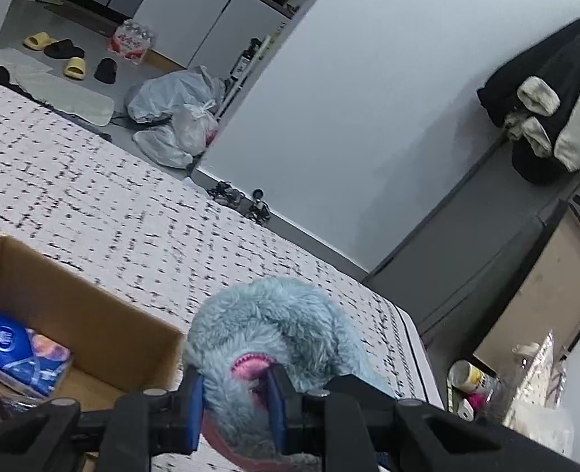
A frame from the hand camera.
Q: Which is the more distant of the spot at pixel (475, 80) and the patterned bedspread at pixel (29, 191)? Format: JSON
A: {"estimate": "spot at pixel (475, 80)"}
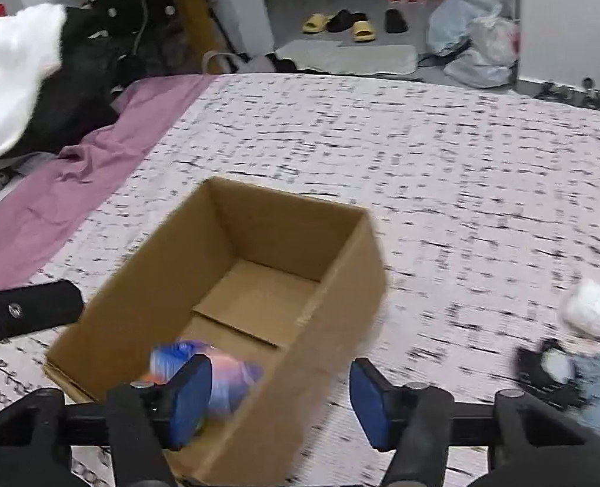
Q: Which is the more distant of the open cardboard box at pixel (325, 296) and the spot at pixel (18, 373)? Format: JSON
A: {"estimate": "spot at pixel (18, 373)"}
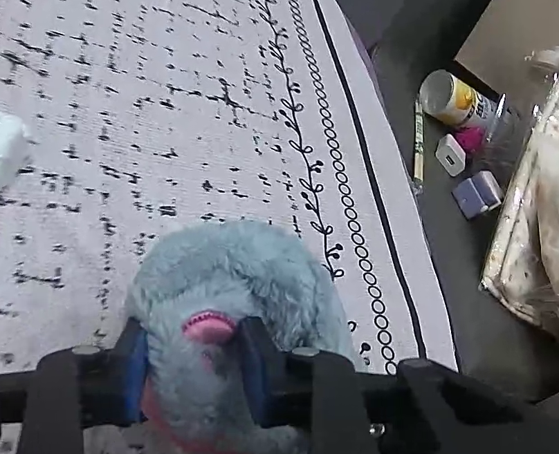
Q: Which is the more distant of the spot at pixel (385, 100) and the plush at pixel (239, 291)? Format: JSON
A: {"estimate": "spot at pixel (385, 100)"}
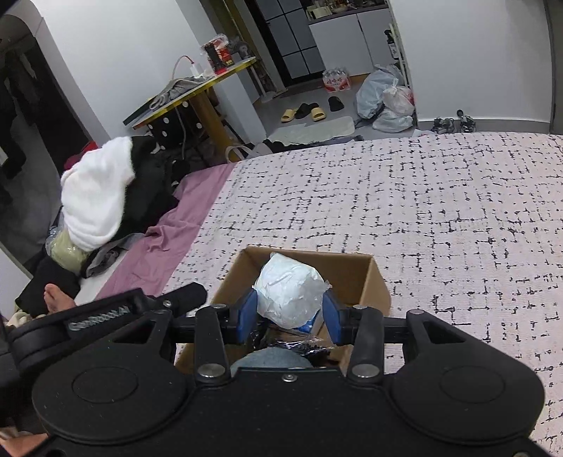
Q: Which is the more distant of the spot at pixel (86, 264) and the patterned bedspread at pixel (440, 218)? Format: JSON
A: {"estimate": "spot at pixel (86, 264)"}
